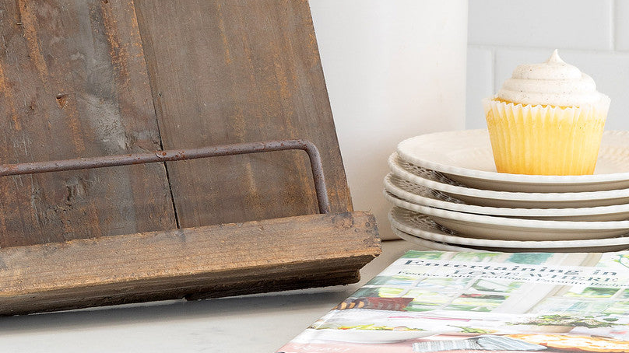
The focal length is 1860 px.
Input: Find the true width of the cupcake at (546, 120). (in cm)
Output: Just about 7.5cm.
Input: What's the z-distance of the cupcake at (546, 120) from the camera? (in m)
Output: Somewhere near 1.097m.
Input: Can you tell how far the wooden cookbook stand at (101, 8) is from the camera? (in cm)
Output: Maybe 109.4cm.
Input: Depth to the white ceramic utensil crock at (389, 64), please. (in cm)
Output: Approximately 117.9cm.
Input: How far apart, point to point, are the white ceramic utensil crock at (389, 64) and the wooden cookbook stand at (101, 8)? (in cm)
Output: It's about 19.9cm.
